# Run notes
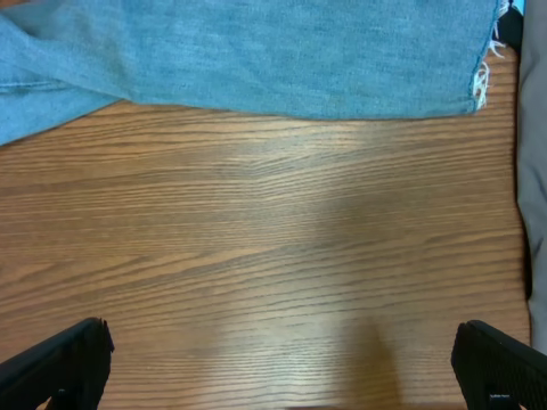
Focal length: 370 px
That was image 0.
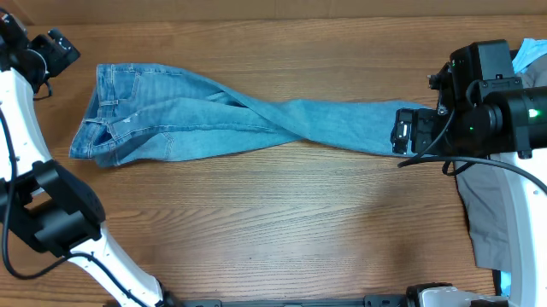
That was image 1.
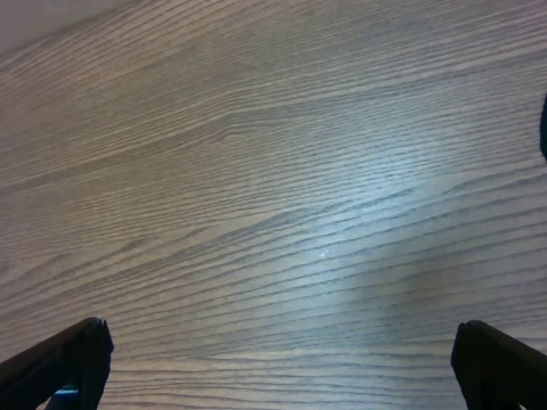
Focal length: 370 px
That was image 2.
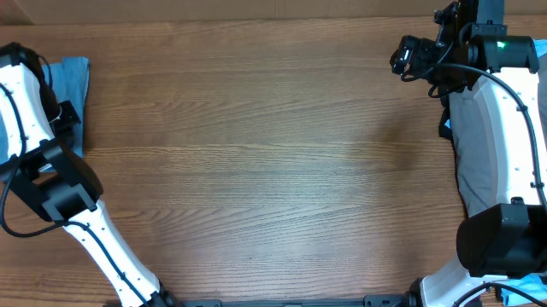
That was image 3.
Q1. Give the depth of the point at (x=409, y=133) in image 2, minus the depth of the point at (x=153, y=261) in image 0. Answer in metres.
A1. -0.104 m

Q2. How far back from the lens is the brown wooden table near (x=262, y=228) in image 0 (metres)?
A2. about 0.383 m

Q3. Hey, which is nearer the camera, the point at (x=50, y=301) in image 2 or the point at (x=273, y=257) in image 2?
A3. the point at (x=273, y=257) in image 2

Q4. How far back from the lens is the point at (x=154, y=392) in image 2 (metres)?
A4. about 0.361 m

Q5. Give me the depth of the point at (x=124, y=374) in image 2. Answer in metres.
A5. about 0.374 m

